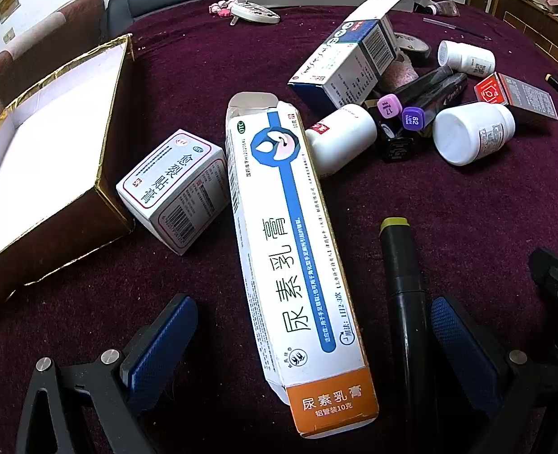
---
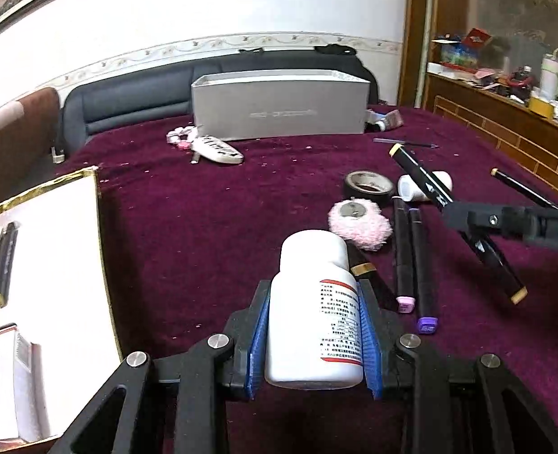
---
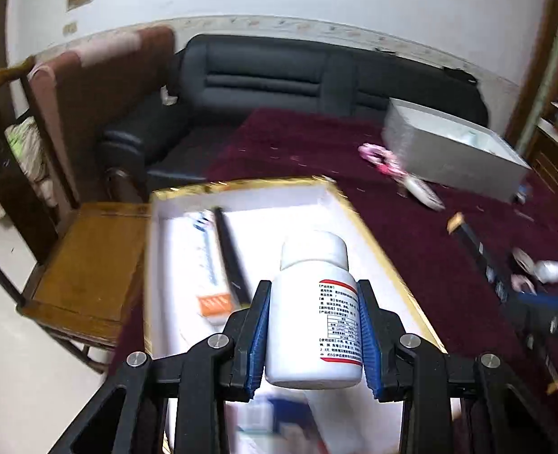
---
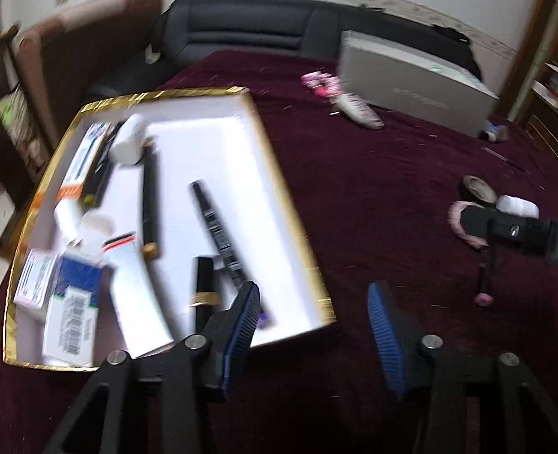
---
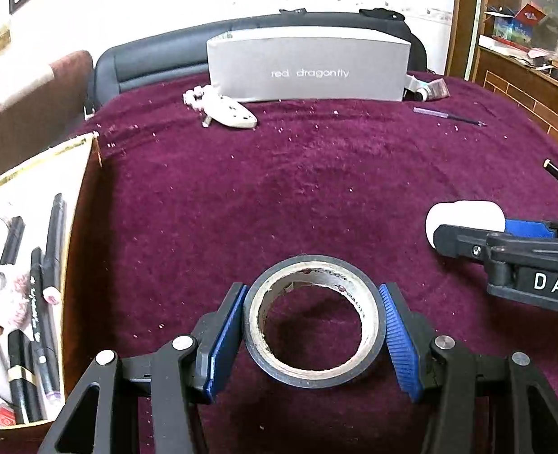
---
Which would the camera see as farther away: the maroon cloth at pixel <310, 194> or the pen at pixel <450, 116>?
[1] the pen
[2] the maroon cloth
1
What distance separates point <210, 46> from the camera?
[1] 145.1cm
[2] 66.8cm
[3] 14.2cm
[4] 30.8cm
4
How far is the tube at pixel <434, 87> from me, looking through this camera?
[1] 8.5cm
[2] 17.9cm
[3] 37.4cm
3
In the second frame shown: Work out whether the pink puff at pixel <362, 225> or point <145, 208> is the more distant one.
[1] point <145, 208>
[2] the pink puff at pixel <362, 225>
1
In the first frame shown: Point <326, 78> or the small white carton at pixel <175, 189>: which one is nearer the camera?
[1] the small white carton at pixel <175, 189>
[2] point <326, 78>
1
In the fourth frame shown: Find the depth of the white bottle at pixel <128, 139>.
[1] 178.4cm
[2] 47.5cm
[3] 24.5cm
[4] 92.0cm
3
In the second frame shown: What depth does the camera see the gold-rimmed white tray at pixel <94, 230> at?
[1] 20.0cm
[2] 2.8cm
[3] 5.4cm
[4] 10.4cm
1
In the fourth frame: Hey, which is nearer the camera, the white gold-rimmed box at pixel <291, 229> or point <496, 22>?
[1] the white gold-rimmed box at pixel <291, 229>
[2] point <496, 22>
1
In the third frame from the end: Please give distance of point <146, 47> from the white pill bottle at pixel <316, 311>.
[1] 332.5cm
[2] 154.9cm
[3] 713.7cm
2
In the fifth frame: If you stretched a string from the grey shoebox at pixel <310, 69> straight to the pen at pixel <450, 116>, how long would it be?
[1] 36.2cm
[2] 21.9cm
2
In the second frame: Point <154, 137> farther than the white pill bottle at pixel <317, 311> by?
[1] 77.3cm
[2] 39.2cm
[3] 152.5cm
2
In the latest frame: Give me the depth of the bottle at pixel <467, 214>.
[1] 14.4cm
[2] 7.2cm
1
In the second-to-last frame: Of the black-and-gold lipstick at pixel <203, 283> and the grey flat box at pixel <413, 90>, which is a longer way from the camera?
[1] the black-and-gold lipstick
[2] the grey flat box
2
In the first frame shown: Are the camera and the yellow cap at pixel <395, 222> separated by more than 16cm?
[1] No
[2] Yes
1
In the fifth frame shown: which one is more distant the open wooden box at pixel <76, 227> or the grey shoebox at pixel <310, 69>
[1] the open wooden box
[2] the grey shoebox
2
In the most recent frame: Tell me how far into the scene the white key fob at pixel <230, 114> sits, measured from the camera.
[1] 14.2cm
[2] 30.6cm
2
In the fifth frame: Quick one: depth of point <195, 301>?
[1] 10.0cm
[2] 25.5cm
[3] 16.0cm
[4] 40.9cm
3
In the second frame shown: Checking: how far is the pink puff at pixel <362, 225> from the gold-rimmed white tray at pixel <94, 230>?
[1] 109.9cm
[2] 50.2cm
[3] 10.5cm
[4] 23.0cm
4
